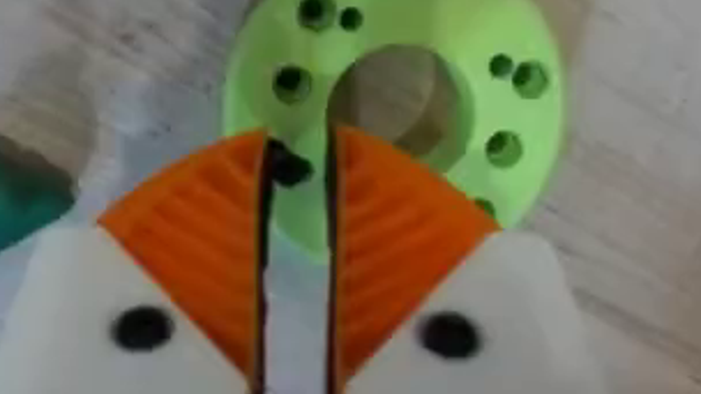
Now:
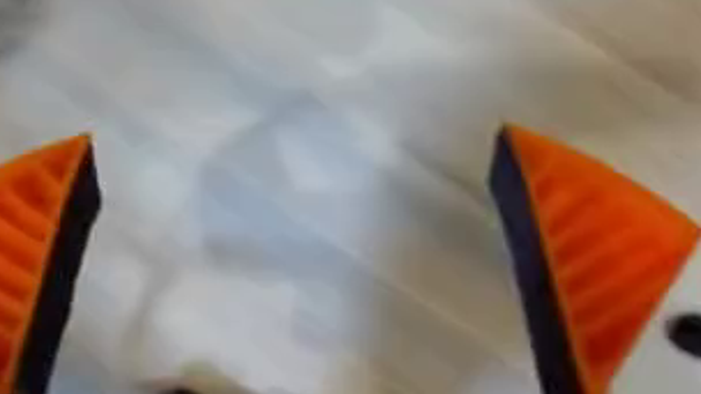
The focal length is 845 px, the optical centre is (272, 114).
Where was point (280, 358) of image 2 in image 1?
out of view
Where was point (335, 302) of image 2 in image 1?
out of view
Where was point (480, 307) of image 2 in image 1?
out of view
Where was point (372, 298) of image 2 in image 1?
out of view
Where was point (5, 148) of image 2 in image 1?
out of view
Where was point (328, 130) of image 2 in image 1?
out of view
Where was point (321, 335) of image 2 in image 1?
out of view
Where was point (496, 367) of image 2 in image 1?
out of view
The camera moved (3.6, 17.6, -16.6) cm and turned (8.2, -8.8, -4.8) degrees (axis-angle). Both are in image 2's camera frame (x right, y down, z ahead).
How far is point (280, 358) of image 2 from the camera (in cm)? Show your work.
Same point in image 1: out of view, so can't triangulate
Estimated depth ≈ 41.4 cm
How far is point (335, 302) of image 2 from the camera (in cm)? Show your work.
Same point in image 1: out of view, so can't triangulate
Estimated depth ≈ 41.0 cm
